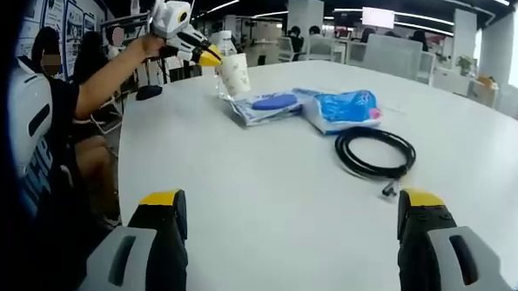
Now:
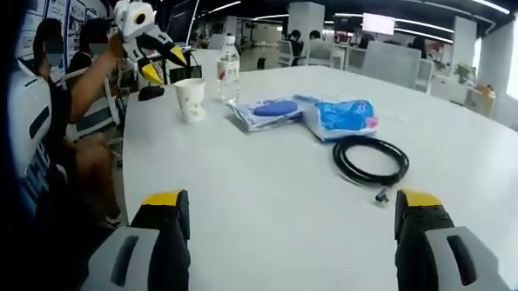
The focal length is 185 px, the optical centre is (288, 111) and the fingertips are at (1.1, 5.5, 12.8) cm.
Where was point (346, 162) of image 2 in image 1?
[350, 154]
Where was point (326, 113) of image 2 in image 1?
[327, 104]
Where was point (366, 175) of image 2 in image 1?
[372, 168]
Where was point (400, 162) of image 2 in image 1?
[407, 154]
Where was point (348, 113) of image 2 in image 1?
[350, 104]
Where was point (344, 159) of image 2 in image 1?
[347, 152]
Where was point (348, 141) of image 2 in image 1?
[351, 133]
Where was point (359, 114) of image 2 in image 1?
[362, 105]
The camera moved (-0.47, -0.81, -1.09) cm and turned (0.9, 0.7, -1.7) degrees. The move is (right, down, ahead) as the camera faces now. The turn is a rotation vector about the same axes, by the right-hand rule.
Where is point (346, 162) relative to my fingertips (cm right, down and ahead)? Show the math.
In image 1: (350, 154)
Lens distortion: small
With the camera's turn undone = (350, 154) rotated by (-0.9, -0.7, 1.7) degrees = (346, 159)
Parallax in y = 159 − 162 = -3 px, too small to triangulate
Estimated depth ≈ 26.3 cm
Right of the camera ≈ 8.9 cm
Down from the camera ≈ 7.7 cm
From the fingertips = (right, down, depth) − fingertips = (8.9, 7.7, 26.3) − (1.1, 5.5, 12.8) = (7.8, 2.2, 13.5) cm
If I closed now, would that point be between the fingertips? no
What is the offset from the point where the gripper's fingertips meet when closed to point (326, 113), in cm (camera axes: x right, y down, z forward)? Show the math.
In image 1: (327, 104)
Lens distortion: small
With the camera's turn undone = (327, 104) rotated by (-0.9, -0.7, 1.7) degrees = (325, 108)
Parallax in y = 108 − 113 = -5 px, too small to triangulate
Estimated depth ≈ 34.2 cm
Right of the camera ≈ 7.3 cm
Down from the camera ≈ 0.4 cm
From the fingertips = (right, down, depth) − fingertips = (7.3, 0.4, 34.2) − (1.1, 5.5, 12.8) = (6.2, -5.1, 21.4) cm
If I closed now, would that point be between the fingertips? no
